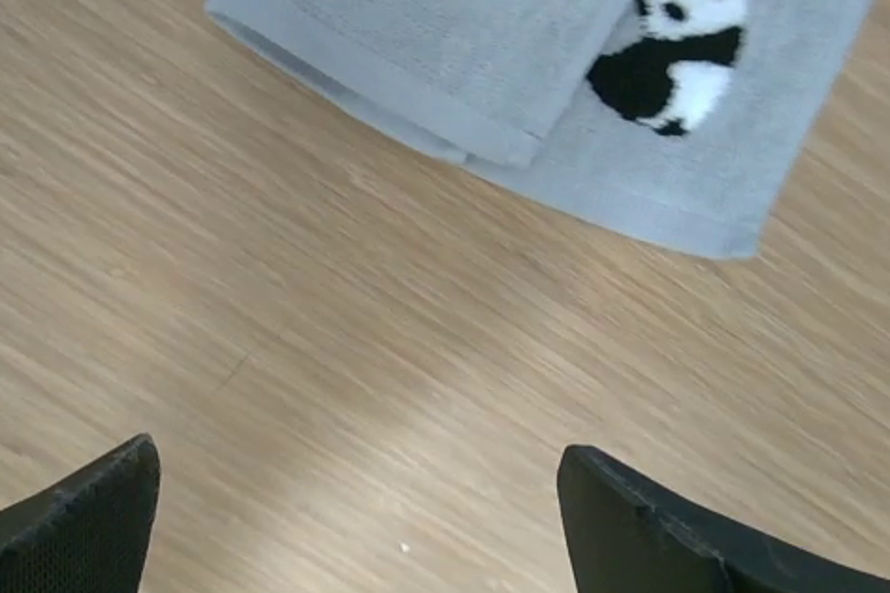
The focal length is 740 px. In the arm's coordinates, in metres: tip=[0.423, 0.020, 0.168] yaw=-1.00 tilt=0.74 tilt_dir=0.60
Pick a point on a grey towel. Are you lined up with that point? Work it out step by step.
Grey towel: pixel (452, 27)
Going straight down, the gripper lands at: (378, 357)
Offset right in the picture ≈ 0.028 m
Offset up in the picture ≈ 0.125 m
Picture right, in the arm's axes = (cos(yaw), sin(yaw)) = (cos(-1.00), sin(-1.00)) = (0.540, -0.841)
Picture up, in the arm's axes = (-sin(yaw), cos(yaw)) = (0.841, 0.540)
Move = offset right × picture right + offset up × picture up = 0.028 × (0.540, -0.841) + 0.125 × (0.841, 0.540) = (0.120, 0.044) m
New position = tip + move = (0.423, 0.020) + (0.120, 0.044) = (0.543, 0.064) m
Length of the move = √(0.120² + 0.044²) = 0.128 m
Lined up (within 0.02 m)? 0.128 ≥ 0.02, so no
